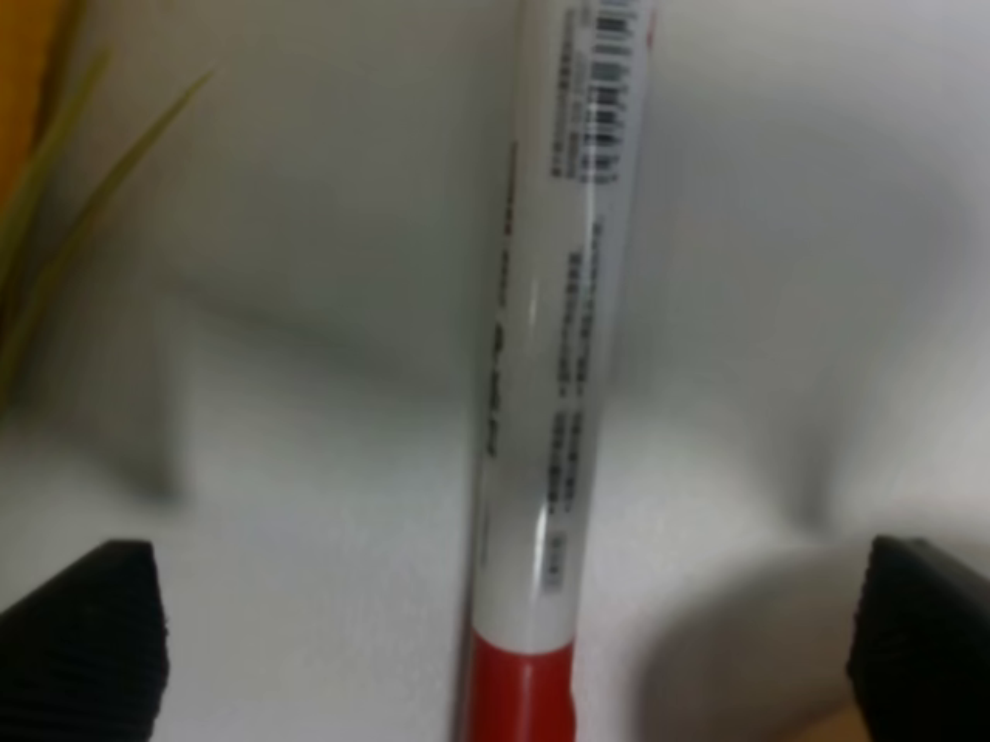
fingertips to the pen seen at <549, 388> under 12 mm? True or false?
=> false
